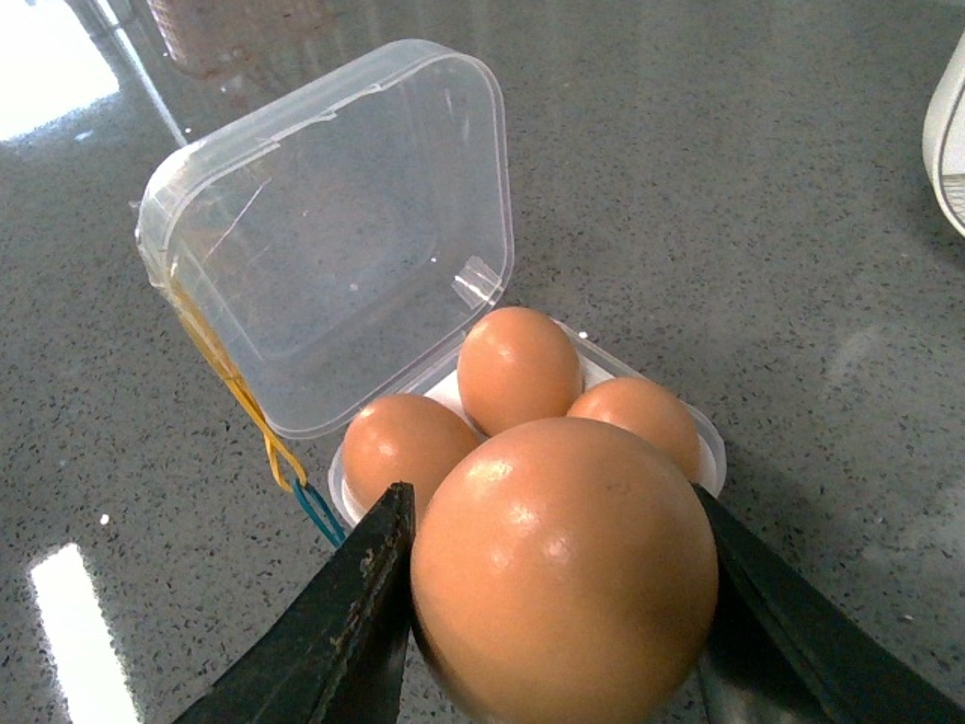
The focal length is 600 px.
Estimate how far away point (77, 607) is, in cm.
21.2
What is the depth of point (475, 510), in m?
0.077
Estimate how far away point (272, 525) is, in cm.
22.1
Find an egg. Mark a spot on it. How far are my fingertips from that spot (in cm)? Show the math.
Where the fingertips would meet: pixel (530, 504), depth ~ 10.0 cm
Egg: pixel (517, 370), depth ~ 18.3 cm
Forward = object depth - fingertip depth = 18.3 - 10.0 = 8.3 cm
Right of the fingertips ~ 0.3 cm
Down from the fingertips ~ -2.2 cm
Distance = sqrt(forward**2 + right**2 + down**2) = sqrt(8.3**2 + 0.3**2 + (-2.2)**2) = 8.6 cm
